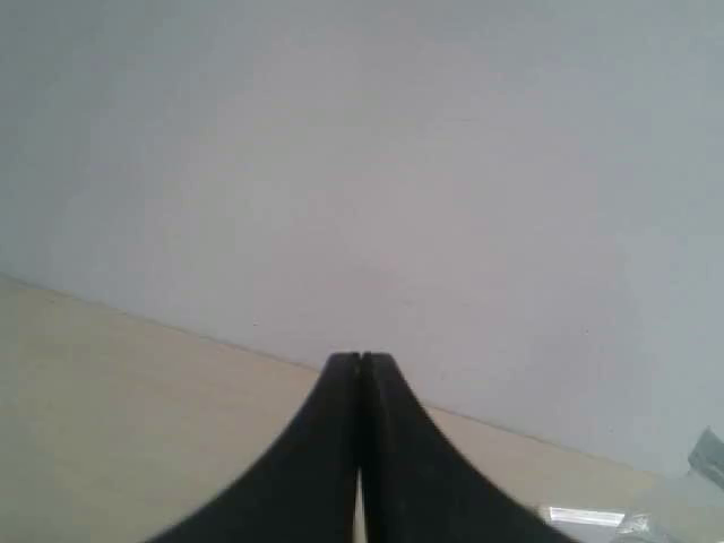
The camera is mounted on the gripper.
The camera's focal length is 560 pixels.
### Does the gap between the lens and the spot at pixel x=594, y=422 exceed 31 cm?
Yes

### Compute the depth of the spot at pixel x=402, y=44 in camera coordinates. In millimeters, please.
Its depth is about 622 mm.

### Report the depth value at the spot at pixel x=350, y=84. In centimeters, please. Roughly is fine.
63 cm.

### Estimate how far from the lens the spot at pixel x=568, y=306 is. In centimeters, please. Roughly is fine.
Estimated at 71 cm.

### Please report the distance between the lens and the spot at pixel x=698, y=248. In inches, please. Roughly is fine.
That's 27 in.

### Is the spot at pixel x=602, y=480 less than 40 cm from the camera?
No

